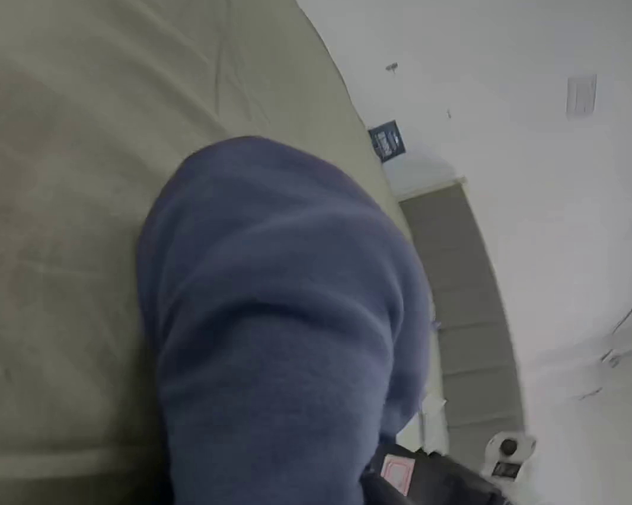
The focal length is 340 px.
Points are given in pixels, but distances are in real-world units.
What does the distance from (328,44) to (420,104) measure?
0.416 metres

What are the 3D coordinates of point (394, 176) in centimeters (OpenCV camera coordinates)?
(35.5, -34.5, 148.7)

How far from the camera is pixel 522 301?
2179mm

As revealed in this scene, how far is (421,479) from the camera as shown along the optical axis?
161 millimetres

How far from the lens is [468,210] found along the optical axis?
1.327 meters

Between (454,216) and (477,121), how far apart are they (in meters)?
0.412

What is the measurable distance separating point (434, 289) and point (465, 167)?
640mm

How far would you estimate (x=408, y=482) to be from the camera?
0.158 metres

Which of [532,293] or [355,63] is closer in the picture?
[355,63]

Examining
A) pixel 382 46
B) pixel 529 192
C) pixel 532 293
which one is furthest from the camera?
pixel 532 293

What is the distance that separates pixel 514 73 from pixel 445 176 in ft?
1.913

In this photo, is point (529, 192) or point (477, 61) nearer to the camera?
point (477, 61)

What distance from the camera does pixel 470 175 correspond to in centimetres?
148.9

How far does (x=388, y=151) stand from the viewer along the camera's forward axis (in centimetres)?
136.6

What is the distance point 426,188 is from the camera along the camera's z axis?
149.2 centimetres

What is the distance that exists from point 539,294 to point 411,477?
253.1 cm

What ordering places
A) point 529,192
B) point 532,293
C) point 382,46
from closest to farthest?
point 382,46
point 529,192
point 532,293

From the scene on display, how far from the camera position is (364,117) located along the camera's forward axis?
122.5 centimetres

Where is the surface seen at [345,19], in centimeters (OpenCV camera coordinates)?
(11.4, -73.2, 90.7)

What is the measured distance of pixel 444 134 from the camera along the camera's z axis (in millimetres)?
1302

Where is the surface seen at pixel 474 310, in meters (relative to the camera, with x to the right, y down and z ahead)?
(0.558, 0.182, 1.095)

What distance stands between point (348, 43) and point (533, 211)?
54.44 inches

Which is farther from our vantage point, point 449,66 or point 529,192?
point 529,192
